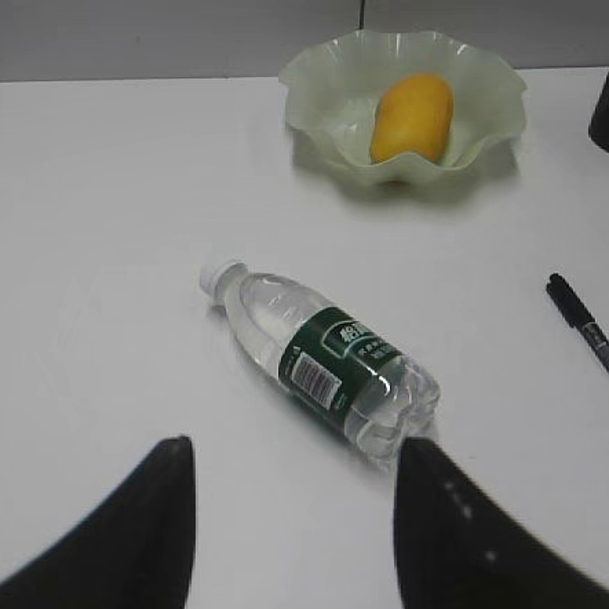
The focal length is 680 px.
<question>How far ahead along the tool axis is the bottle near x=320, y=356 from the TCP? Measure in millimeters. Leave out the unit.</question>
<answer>249</answer>
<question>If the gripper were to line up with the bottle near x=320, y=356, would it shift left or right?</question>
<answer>right</answer>
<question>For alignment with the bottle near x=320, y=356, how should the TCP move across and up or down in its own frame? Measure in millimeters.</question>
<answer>right 19, down 88</answer>
